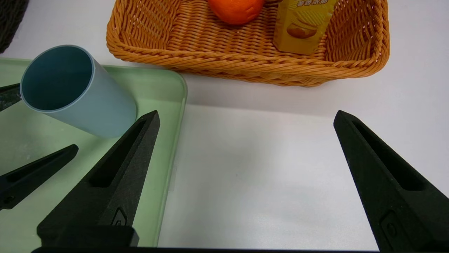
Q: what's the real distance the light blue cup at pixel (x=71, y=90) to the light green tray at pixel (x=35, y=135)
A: Roughly 11.2 cm in a straight line.
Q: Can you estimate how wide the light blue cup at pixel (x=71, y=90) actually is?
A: It's about 6.8 cm across.
